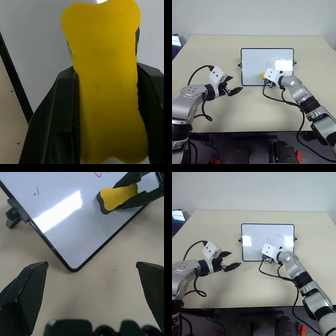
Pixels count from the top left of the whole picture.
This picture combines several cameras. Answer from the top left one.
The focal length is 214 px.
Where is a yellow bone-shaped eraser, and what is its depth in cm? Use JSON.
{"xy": [106, 87], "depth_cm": 7.9}
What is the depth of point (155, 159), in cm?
6.8
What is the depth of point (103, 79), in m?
0.080
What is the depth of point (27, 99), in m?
0.115
